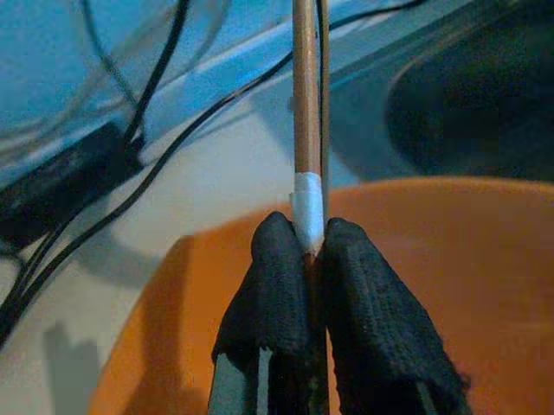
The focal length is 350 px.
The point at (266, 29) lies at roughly 13.3 inches from the camera.
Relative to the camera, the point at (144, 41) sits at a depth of 11.2 inches.
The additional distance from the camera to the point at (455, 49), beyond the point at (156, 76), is 2.0 inches.
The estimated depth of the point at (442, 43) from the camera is 12.4 inches.
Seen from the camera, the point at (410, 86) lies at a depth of 11.9 inches.
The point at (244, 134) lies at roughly 12.1 inches from the camera.
